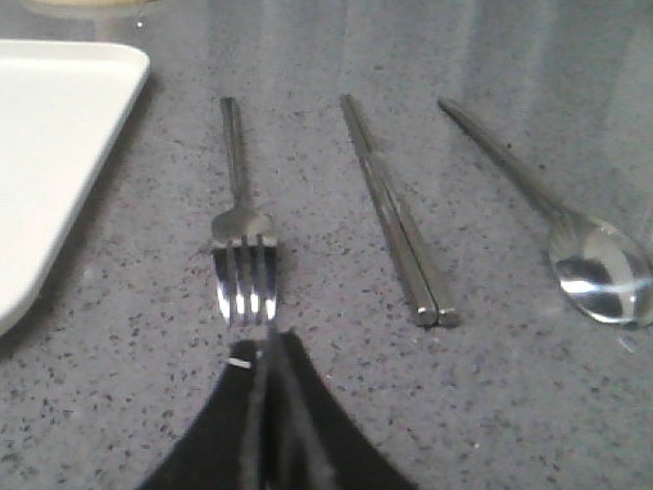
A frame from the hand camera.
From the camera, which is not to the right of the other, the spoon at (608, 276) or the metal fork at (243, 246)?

the metal fork

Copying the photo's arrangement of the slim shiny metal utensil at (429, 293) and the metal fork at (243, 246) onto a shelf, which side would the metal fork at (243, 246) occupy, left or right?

left

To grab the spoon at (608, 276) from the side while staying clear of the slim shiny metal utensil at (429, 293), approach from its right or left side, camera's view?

right

